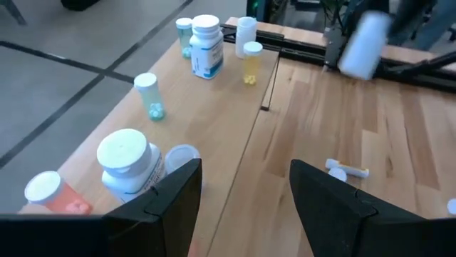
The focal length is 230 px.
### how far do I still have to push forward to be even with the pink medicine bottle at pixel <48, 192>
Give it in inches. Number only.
2

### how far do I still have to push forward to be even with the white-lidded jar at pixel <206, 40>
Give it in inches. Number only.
10

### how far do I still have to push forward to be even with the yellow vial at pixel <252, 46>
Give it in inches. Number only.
10

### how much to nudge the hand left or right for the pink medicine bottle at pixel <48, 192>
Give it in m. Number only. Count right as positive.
-0.16

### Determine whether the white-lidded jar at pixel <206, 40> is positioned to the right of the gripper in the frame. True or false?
False.

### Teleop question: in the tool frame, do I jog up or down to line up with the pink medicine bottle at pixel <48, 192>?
down

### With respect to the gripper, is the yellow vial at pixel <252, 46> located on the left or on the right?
right

